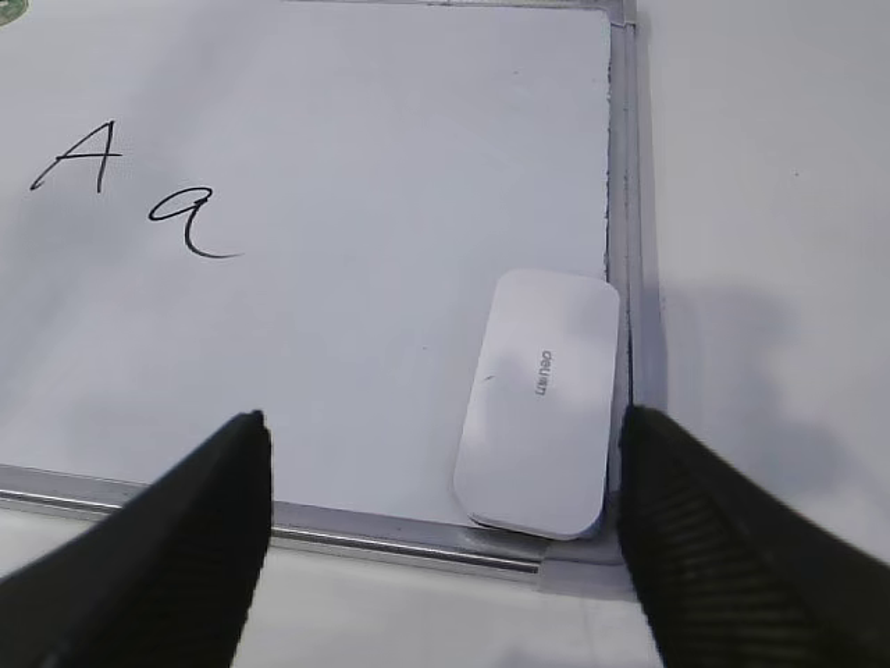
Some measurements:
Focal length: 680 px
- Depth to the eraser seen at (543,401), please. I need it in cm. Round it.
= 30
- To grasp the eraser seen at (543,401), what opening width is needed (cm)? Round it.
= 6
